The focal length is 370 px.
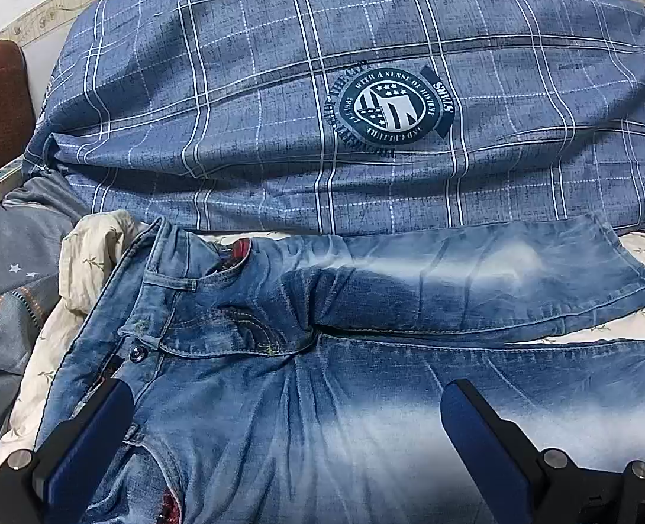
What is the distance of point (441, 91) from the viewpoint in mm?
404

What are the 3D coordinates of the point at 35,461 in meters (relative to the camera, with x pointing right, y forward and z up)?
(-0.063, 0.053, -0.045)

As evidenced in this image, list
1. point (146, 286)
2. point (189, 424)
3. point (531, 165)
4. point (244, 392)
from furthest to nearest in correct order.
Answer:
1. point (531, 165)
2. point (146, 286)
3. point (244, 392)
4. point (189, 424)

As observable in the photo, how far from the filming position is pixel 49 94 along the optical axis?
1.344 ft

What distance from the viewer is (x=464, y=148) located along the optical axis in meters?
0.395

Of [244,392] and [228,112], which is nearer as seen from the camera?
[244,392]

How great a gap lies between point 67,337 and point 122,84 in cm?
34.5

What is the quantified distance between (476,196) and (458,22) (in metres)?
0.238

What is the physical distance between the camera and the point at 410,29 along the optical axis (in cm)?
39.2

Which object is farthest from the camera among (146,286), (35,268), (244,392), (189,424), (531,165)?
(531,165)

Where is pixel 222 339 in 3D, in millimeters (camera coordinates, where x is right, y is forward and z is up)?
(-69, 244, -54)

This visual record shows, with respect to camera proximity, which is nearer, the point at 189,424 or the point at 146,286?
the point at 189,424

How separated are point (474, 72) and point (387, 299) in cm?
34.9

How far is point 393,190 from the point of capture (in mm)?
408

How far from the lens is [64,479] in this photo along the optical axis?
0.054 metres

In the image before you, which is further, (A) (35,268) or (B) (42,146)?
(B) (42,146)

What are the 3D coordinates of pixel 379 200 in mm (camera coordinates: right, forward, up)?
(66, 412, 70)

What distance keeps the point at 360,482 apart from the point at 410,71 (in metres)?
0.442

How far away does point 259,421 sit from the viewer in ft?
0.682

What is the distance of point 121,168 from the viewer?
16.28 inches

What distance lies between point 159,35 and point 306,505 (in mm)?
543

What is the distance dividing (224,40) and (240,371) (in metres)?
0.419

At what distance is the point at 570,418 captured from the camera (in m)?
0.174
